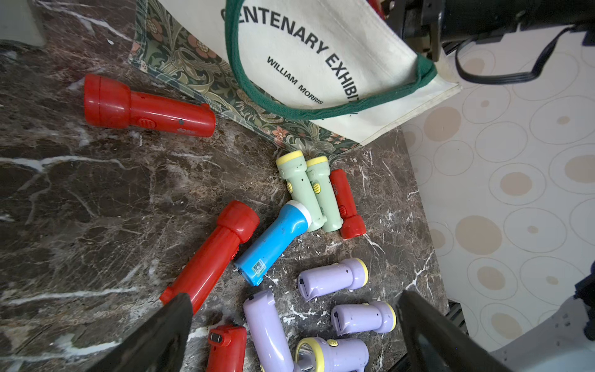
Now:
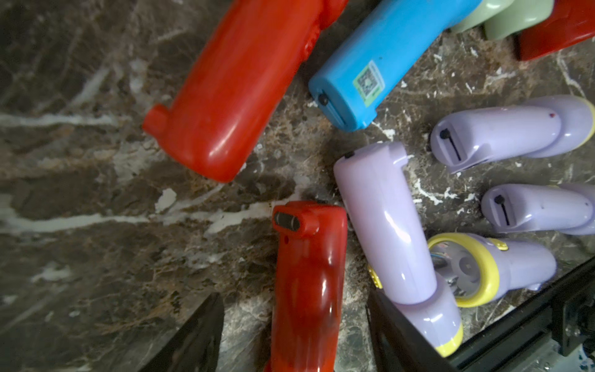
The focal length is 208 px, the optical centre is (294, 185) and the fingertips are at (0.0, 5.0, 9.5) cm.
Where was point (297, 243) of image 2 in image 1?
[220, 351]
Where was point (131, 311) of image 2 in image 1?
out of view
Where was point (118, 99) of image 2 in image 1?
[141, 278]
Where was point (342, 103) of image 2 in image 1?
[247, 276]
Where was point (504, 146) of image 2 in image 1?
[326, 288]
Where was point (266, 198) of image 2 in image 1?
[206, 324]
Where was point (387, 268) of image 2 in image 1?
[267, 364]
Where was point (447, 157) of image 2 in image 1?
[303, 293]
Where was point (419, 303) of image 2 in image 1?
out of view
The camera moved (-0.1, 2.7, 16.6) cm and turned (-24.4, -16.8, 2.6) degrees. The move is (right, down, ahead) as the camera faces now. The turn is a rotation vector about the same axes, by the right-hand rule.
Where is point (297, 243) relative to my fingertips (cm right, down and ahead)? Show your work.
In image 1: (220, 351)
Lens distortion: small
With the camera's turn undone = (220, 351) rotated by (24.4, 16.8, -2.6) degrees = (296, 234)
Shift in y = 234 − 243 = -9 px, too small to triangulate
Estimated depth ≈ 10.1 cm
Right of the camera ≈ 0.2 cm
Down from the camera ≈ 2.6 cm
Offset = (right, down, depth) − fingertips = (0.2, 2.6, 10.1) − (0.0, 5.0, 9.5) = (0.2, -2.4, 0.6) cm
Between the fingers? no
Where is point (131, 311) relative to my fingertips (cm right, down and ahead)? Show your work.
In image 1: out of view, so can't triangulate
Estimated depth ≈ 10.4 cm
Right of the camera ≈ -8.1 cm
Down from the camera ≈ 5.9 cm
Offset = (right, down, depth) − fingertips = (-8.1, 5.9, 10.4) − (0.0, 5.0, 9.5) = (-8.1, 0.9, 0.9) cm
Between the fingers? no
